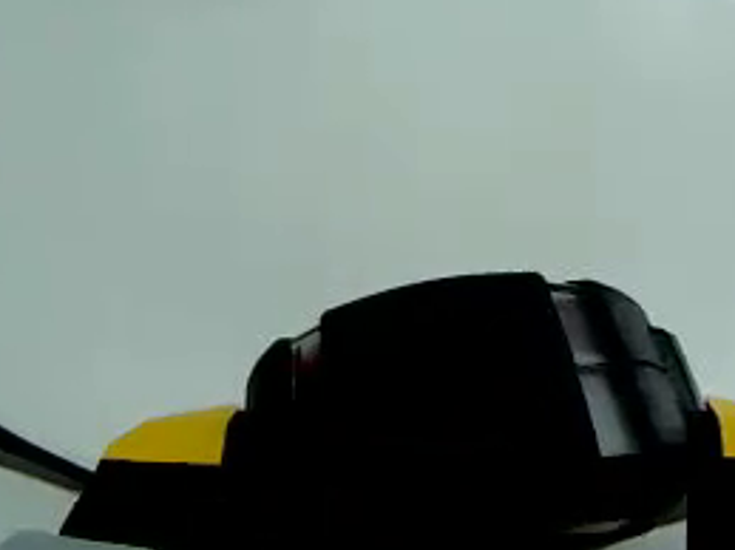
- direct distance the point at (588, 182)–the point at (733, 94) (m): 0.167
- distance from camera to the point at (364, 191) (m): 0.228
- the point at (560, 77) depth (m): 0.293
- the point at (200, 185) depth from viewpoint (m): 0.218
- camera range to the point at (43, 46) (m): 0.255
